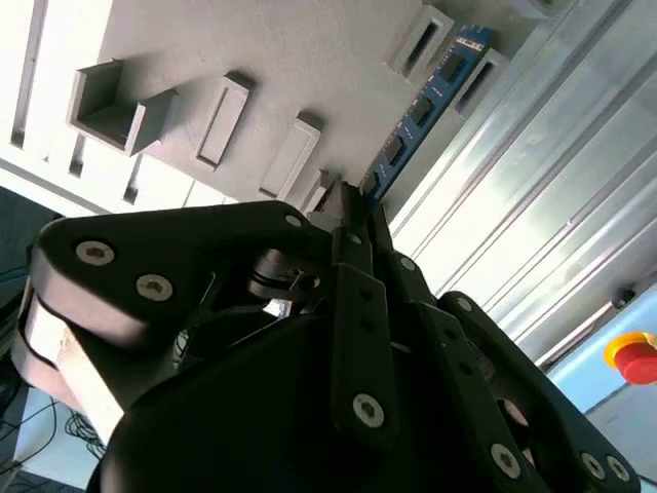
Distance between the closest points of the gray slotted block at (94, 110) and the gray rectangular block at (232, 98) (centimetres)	2.2 centimetres
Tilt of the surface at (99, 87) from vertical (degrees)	3 deg
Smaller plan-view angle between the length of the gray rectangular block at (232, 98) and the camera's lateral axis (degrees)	62 deg
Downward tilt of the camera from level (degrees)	59 deg
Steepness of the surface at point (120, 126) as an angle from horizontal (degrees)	86 deg
